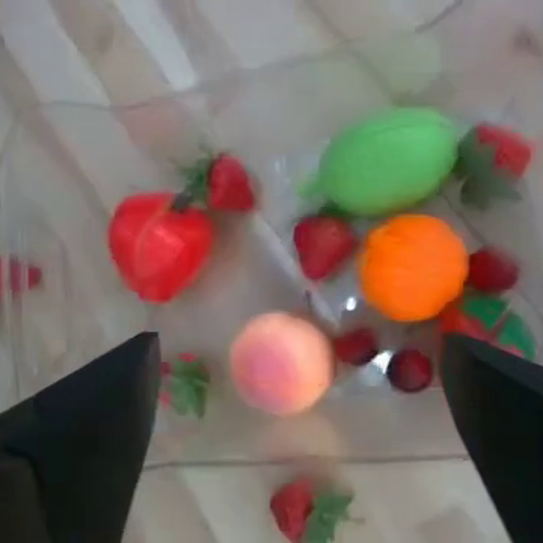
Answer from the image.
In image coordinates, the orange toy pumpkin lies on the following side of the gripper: right.
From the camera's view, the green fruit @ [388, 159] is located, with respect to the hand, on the right.
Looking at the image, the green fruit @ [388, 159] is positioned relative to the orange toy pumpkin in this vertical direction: up.
